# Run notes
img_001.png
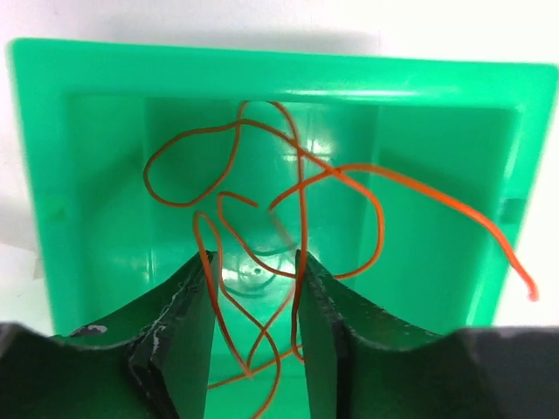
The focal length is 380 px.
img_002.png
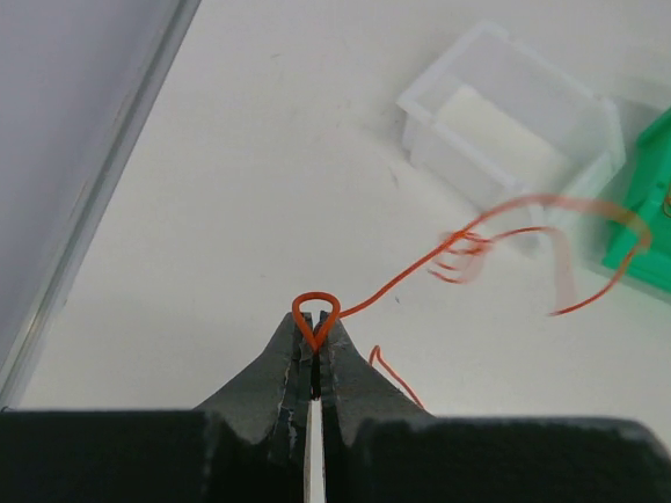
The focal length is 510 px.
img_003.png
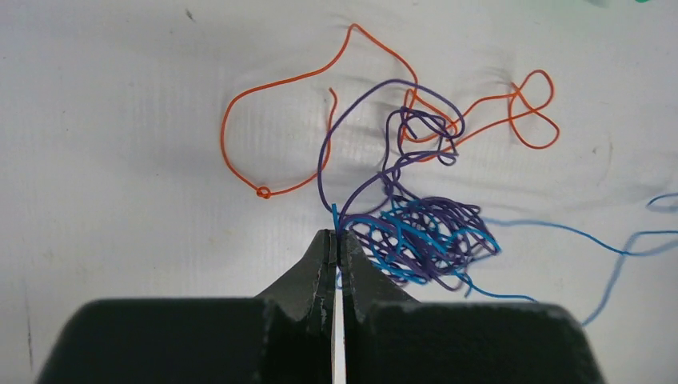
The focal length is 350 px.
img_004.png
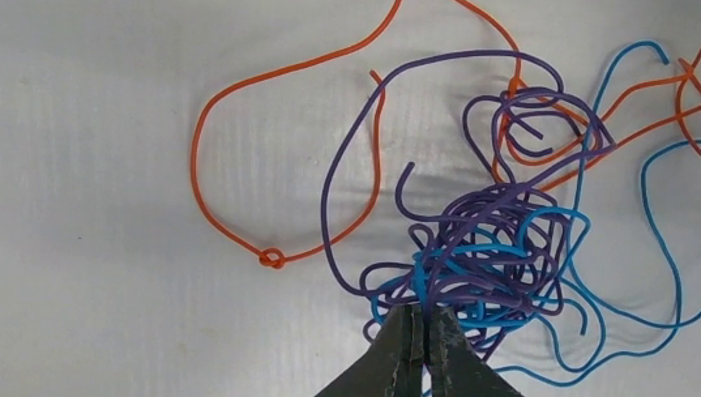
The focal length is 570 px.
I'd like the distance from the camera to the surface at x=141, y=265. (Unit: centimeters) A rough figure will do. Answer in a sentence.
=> In this image, the depth of the surface at x=141, y=265 is roughly 21 cm.
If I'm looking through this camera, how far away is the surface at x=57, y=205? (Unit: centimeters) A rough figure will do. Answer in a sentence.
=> In camera coordinates, the surface at x=57, y=205 has a depth of 21 cm.
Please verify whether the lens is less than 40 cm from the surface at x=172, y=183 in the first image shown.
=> yes
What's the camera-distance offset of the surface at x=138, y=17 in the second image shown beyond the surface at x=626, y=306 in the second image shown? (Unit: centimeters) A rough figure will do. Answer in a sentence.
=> The distance from the camera to the surface at x=138, y=17 in the second image shown exceeds that to the surface at x=626, y=306 in the second image shown by 10 cm.
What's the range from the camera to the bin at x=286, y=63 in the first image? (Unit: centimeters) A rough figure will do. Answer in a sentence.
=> The range from the camera to the bin at x=286, y=63 in the first image is 8 cm.
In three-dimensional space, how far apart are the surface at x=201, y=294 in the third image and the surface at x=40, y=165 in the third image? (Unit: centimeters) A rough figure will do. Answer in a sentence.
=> The actual distance between the surface at x=201, y=294 in the third image and the surface at x=40, y=165 in the third image is close to 12 cm.
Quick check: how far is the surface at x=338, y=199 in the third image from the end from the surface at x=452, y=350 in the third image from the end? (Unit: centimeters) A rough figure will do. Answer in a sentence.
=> The surface at x=338, y=199 in the third image from the end and the surface at x=452, y=350 in the third image from the end sit about 17 cm from each other.
